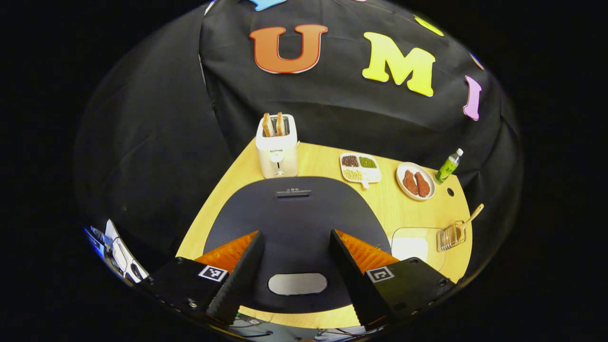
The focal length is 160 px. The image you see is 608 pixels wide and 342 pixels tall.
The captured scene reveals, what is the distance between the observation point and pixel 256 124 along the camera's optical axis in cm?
69.0

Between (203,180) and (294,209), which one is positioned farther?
(203,180)

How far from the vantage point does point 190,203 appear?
26.75 inches

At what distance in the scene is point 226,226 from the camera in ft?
0.544

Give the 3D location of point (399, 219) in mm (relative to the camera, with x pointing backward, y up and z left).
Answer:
(-377, -162, -296)

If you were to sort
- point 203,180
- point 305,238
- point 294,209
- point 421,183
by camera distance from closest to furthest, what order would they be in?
point 305,238
point 294,209
point 421,183
point 203,180

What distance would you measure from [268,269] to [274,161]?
1.013 feet

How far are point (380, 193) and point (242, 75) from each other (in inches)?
29.43

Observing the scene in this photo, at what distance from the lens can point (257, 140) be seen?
0.391 m

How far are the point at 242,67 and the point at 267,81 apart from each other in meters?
0.139

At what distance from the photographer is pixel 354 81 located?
1.507 ft

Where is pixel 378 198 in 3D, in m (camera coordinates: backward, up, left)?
(-0.439, -0.093, -0.245)

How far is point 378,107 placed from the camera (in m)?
0.513

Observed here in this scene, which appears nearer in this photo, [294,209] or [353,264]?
[353,264]

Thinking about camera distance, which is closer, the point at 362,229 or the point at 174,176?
the point at 362,229

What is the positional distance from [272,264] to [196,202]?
2.782 feet

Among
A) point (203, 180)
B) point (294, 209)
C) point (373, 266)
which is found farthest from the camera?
point (203, 180)

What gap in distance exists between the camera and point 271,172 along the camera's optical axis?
1.465 feet

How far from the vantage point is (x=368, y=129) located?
1.963 feet

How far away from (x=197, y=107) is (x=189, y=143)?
0.652 ft

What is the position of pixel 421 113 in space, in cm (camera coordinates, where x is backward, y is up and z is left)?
(-46.1, 29.5, -52.1)

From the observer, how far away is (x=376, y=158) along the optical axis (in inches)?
22.95

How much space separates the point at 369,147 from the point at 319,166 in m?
0.309
